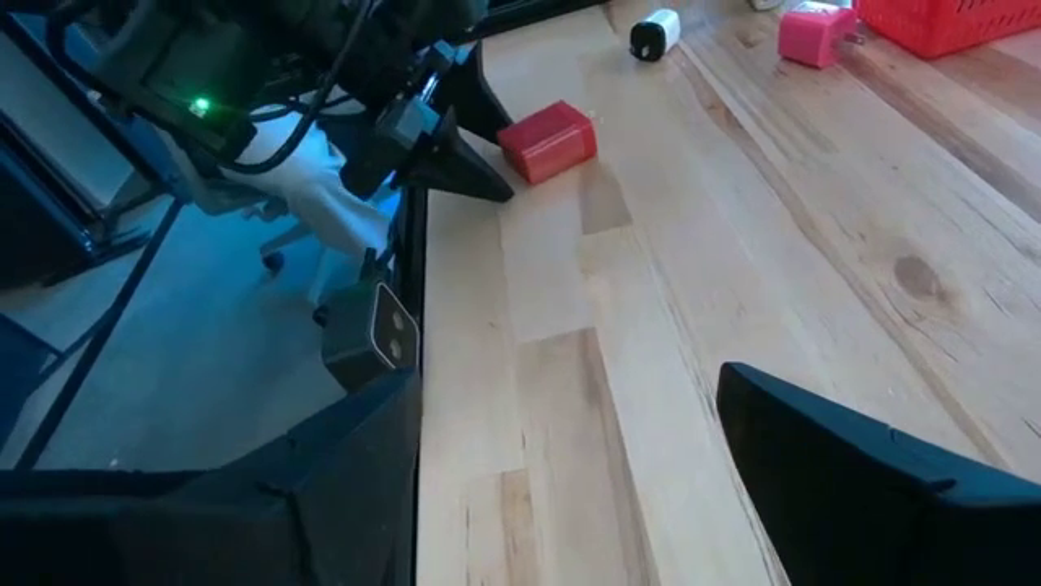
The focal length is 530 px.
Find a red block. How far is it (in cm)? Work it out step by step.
Position in the image: (547, 144)
Endpoints: (510, 162), (591, 121)
Apparent size = √((591 - 510)² + (162 - 121)²) = 91 px
True size ≈ 6.3 cm
Depth = focal length × true size / apparent size = 530 × 6.3 / 91 = 36.7 cm
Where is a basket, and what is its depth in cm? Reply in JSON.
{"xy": [934, 26], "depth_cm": 34.2}
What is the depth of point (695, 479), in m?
0.212
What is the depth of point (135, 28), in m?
0.263
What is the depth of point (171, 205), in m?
2.382
